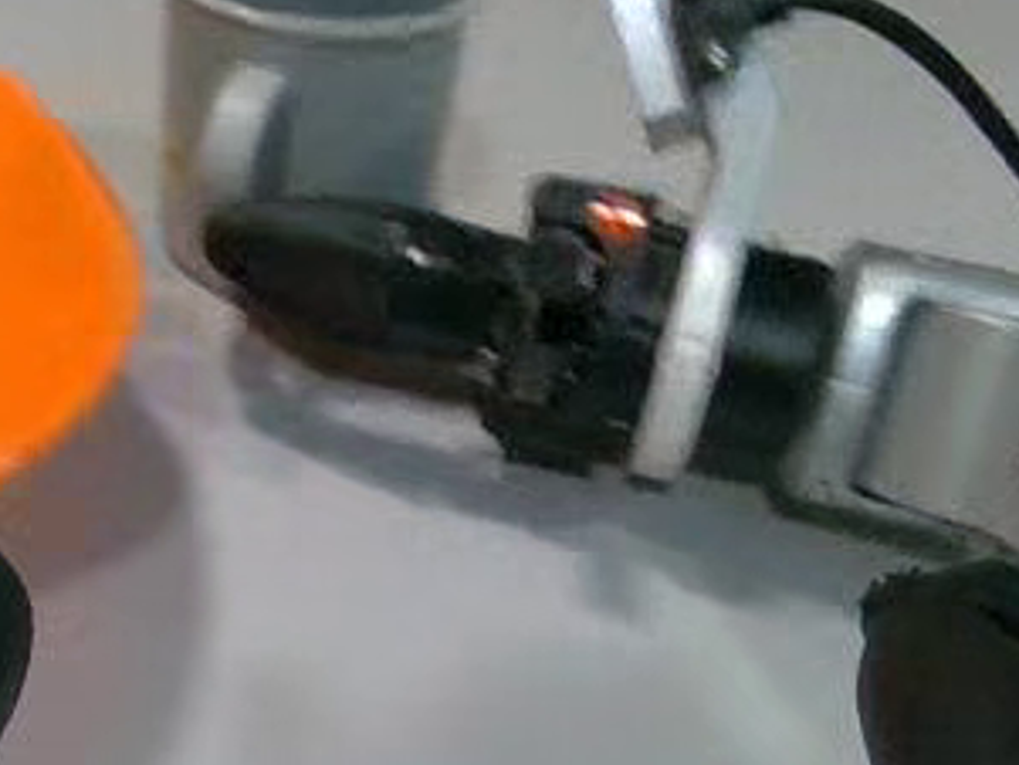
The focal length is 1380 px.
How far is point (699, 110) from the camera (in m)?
0.272
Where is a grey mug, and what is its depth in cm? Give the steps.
Position in the image: (313, 32)
Opposite edges: (167, 100), (448, 108)
Size in the image = sqrt((448 - 167)**2 + (108 - 100)**2) = 281 px
Real size ~ 7.2 cm
Depth = focal length * real size / size in the image = 1380 * 7.2 / 281 = 35.4 cm
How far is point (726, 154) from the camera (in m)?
0.273
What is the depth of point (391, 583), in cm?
28.8
